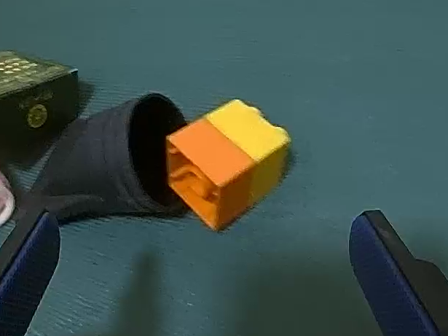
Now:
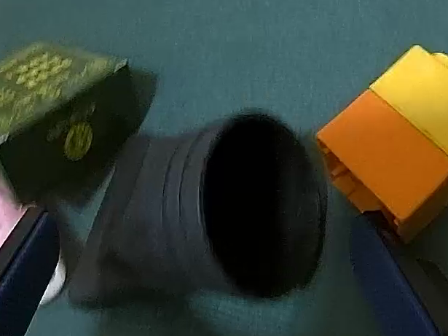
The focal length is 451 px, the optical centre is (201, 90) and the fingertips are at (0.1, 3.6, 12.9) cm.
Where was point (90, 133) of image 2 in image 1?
[45, 112]
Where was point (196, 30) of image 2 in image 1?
[124, 59]
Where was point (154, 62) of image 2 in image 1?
[90, 77]
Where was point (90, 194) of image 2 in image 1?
[37, 158]
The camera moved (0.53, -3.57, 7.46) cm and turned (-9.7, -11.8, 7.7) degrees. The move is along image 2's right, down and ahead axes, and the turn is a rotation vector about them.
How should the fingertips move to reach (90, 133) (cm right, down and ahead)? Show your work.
In image 1: (45, 112)
Lens distortion: small
Without the rotation = (45, 112) rotated by (9.7, 11.8, -7.7) degrees = (142, 50)
Disparity in y = 50 - 133 = -83 px
Pixels from centre = 50 - 90 = -40 px
Depth = (focal length × move down - pixels from centre × move ahead) / disparity = (451 × (-3.57) - (-40) × 7.46) / (-83) = (-1610.07 - (-298.4)) / (-83) = -1311.67 / (-83) = 15.8 cm
Right of the camera = (x - centre x) × depth / focal length = (90 - 201) × 15.8 / 451 = -3.9 cm
Down from the camera = (y - centre y) × depth / focal length = (133 - 90) × 15.8 / 451 = 1.5 cm
From the fingertips = (right, down, depth) - fingertips = (-3.9, 1.5, 15.8) - (0.1, 3.6, 12.9) = (-4.0, -2.1, 2.9) cm
Between the fingers? no
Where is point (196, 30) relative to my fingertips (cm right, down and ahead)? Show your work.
In image 1: (124, 59)
Lens distortion: small
Without the rotation = (124, 59) rotated by (9.7, 11.8, -7.7) degrees = (208, -14)
Disparity in y = -14 - 30 = -44 px
Pixels from centre = -14 - 90 = -104 px
Depth = (focal length × move down - pixels from centre × move ahead) / disparity = (451 × (-3.57) - (-104) × 7.46) / (-44) = (-1610.07 - (-775.84)) / (-44) = -834.23 / (-44) = 19.0 cm
Right of the camera = (x - centre x) × depth / focal length = (196 - 201) × 19.0 / 451 = -0.2 cm
Down from the camera = (y - centre y) × depth / focal length = (30 - 90) × 19.0 / 451 = -2.5 cm
From the fingertips = (right, down, depth) - fingertips = (-0.2, -2.5, 19.0) - (0.1, 3.6, 12.9) = (-0.3, -6.1, 6.1) cm
Between the fingers? no
